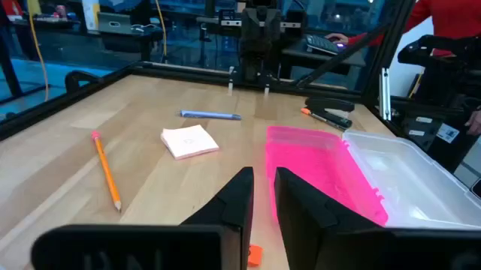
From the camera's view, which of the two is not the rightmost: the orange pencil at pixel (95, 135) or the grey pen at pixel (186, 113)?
the orange pencil
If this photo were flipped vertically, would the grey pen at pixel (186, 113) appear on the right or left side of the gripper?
left
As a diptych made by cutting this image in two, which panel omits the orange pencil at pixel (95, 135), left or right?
right
